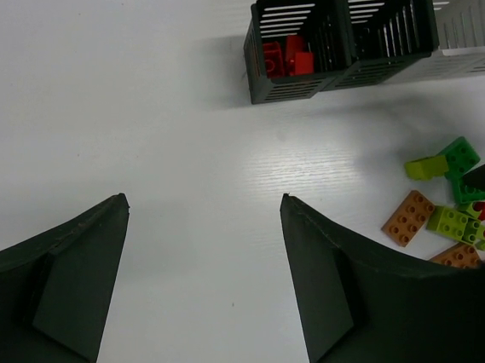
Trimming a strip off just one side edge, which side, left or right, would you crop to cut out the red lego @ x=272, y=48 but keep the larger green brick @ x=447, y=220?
Left

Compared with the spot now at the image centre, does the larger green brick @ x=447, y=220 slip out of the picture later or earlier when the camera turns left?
Earlier

